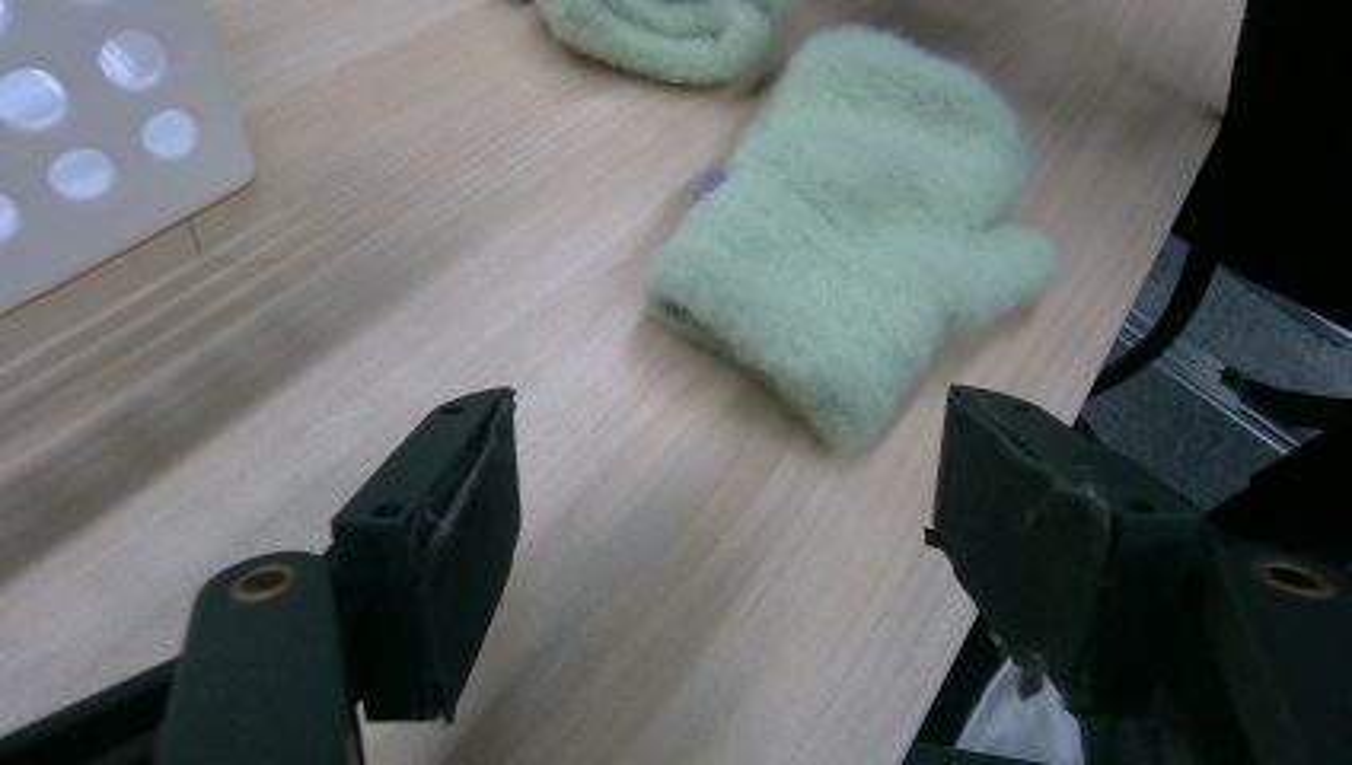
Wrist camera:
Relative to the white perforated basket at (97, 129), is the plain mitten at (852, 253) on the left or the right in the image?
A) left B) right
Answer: B) right
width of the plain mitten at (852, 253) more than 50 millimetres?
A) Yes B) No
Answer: A) Yes
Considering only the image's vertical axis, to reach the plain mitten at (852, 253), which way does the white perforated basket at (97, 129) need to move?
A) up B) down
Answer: B) down
